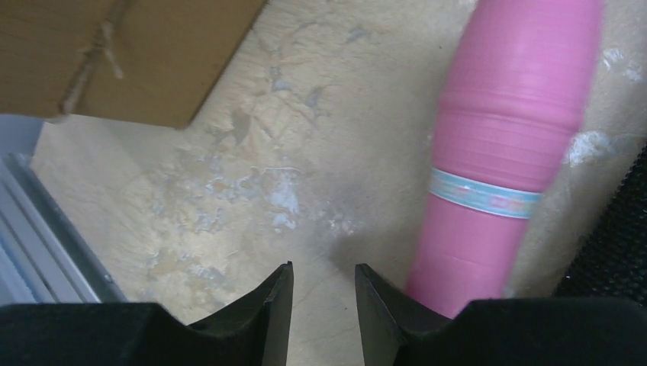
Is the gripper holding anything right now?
No, there is nothing between the fingers.
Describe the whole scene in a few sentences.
Two black gripper fingers reach in from the bottom over a scuffed, pale tan surface. On the right is a smooth pink object that widens toward the top and has a light blue band, with a black textured item at the right edge. A brown cardboard piece is at the upper left, and a ridged grey metallic-looking part is at the lower left.
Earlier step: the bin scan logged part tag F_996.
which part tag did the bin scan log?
F_996
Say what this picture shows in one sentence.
A wrist-camera view of dark gripper fingers above a worn beige surface, with a pink rounded object with a light blue band on the right and a piece of brown cardboard at the top left.
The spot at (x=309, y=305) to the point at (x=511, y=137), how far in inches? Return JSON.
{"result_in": 5.2}
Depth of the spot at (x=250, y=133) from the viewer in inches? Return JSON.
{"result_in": 7.5}
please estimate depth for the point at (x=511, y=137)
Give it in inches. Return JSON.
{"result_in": 3.8}
